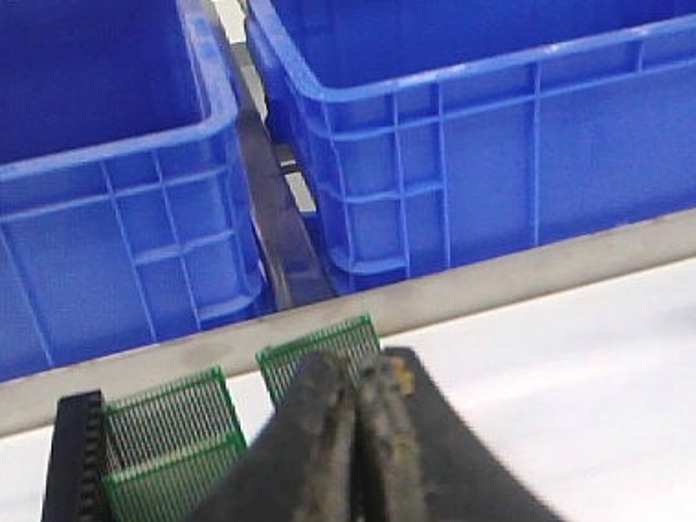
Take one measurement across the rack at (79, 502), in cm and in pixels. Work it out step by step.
Actual span: about 2.8 cm
Edge pixels: (42, 503), (111, 513)
Apparent span = sqrt((111 - 42)^2 + (513 - 503)^2) = 70 px
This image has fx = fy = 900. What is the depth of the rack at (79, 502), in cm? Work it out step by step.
Distance from the camera = focal length * actual span / apparent span = 900 * 2.8 / 70 = 36.0 cm
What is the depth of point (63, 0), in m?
0.76
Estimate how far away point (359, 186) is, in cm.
56.7
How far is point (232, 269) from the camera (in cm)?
57.5
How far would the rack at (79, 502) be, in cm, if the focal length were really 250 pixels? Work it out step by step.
Distance from the camera = focal length * actual span / apparent span = 250 * 2.8 / 70 = 10.0 cm
